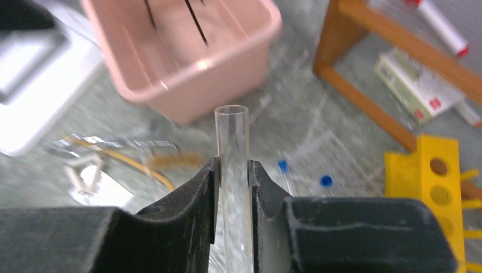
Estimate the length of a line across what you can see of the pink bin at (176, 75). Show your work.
True size ≈ 21.0 cm
Opposite edges: (106, 62), (267, 62)
Size in pixels = 267 − 106 = 161 px
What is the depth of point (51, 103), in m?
0.445
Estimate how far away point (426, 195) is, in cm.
26.1
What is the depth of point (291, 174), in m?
0.372
